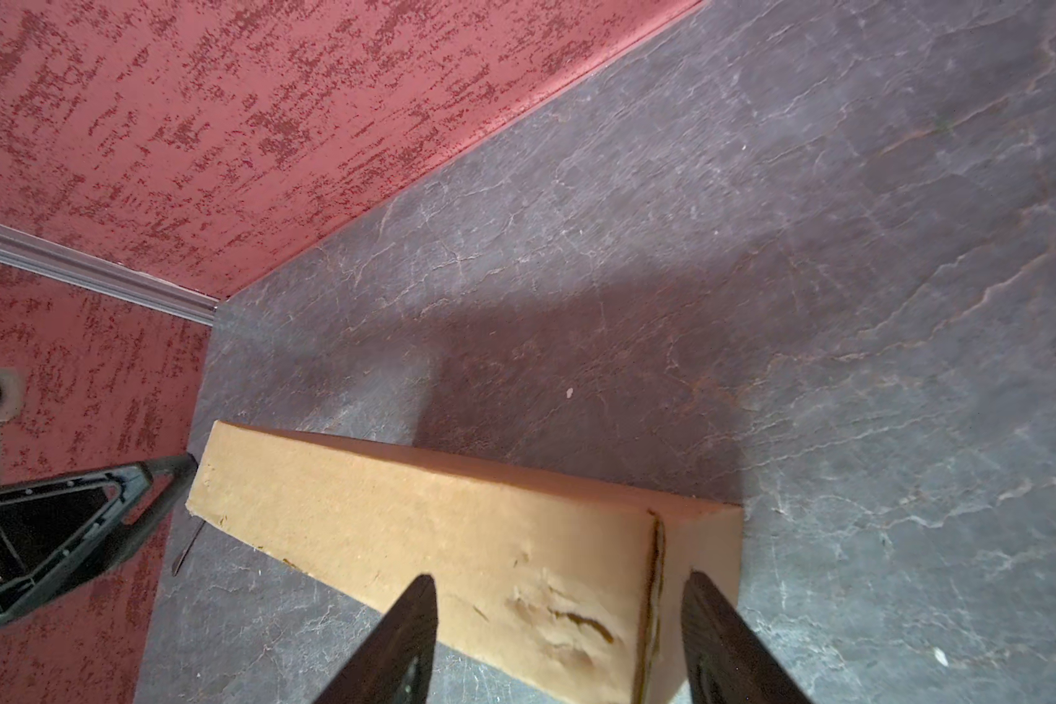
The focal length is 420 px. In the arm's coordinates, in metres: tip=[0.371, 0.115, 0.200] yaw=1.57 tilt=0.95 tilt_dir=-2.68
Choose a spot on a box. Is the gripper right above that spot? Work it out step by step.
Box: pixel (562, 561)
Spot straight below the gripper: (592, 587)
Offset right in the image ≈ -0.008 m
Offset up in the image ≈ 0.006 m
Image right, in the arm's axes = (cos(yaw), sin(yaw)) = (cos(1.57), sin(1.57)) = (0.001, 1.000)
Image up, in the arm's axes = (-sin(yaw), cos(yaw)) = (-1.000, 0.001)
Move = offset right × image right + offset up × image up = -0.008 × (0.001, 1.000) + 0.006 × (-1.000, 0.001) = (-0.006, -0.008) m
Goal = tip + move = (0.371, 0.115) + (-0.006, -0.008) = (0.365, 0.107) m
Distance to move = √((-0.006)² + (-0.008)²) = 0.010 m
Lined up (within 0.02 m)? 0.010 < 0.02, so yes
